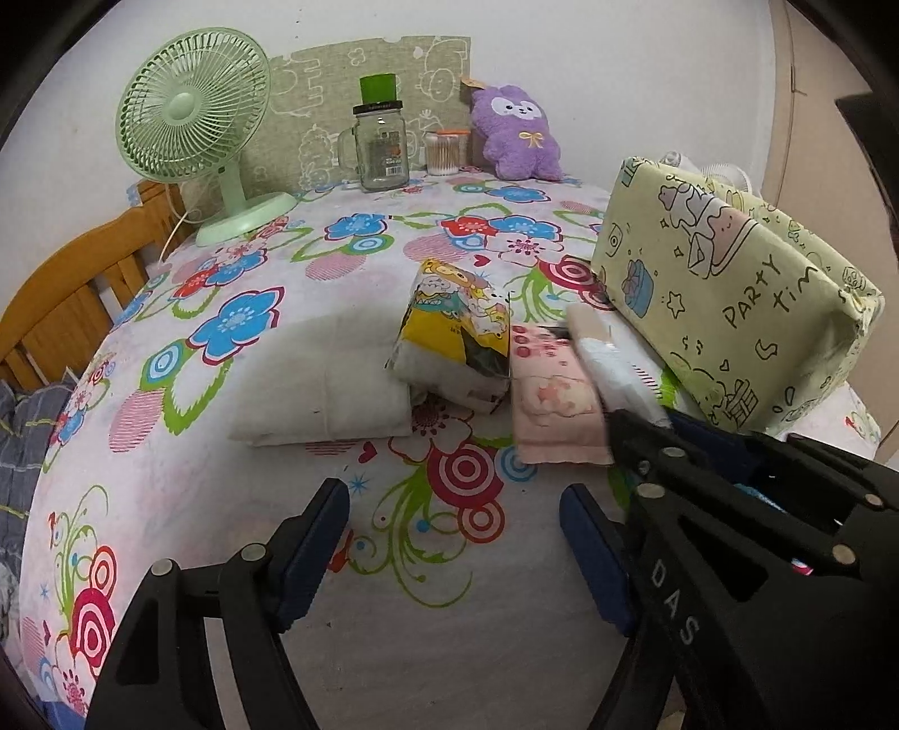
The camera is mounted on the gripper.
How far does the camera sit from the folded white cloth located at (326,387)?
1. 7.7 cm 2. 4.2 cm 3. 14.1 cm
3
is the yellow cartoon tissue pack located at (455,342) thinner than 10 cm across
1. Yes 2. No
1
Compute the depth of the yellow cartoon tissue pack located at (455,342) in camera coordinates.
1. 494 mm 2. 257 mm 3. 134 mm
3
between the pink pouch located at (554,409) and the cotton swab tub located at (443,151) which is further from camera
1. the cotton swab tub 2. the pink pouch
1
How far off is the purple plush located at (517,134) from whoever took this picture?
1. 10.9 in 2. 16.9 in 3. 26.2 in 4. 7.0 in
2
